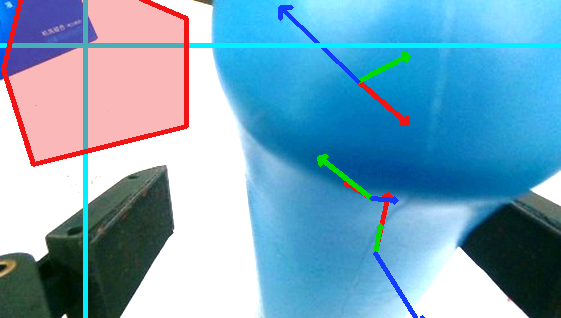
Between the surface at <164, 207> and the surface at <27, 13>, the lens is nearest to the surface at <164, 207>.
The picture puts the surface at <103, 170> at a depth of 22.8 cm.
